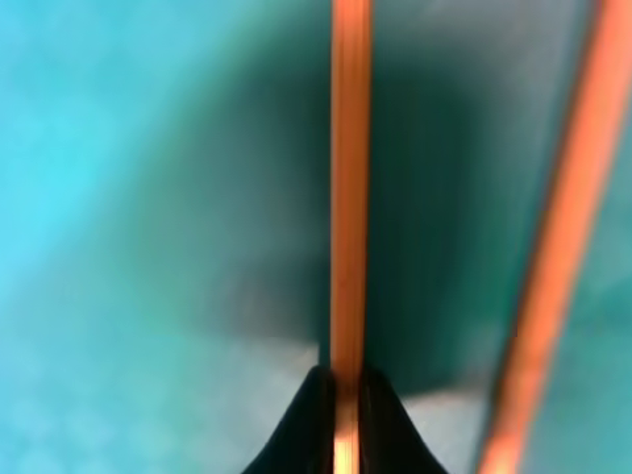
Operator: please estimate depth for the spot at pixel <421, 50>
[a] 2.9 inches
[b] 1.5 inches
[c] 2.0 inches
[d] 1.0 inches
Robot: [a]
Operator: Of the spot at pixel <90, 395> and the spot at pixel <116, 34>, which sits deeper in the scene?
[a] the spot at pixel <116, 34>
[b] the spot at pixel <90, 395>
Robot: [b]
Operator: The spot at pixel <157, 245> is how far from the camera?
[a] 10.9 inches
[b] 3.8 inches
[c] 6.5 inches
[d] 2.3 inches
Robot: [b]
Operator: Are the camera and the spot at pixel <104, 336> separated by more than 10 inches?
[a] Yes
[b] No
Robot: [b]
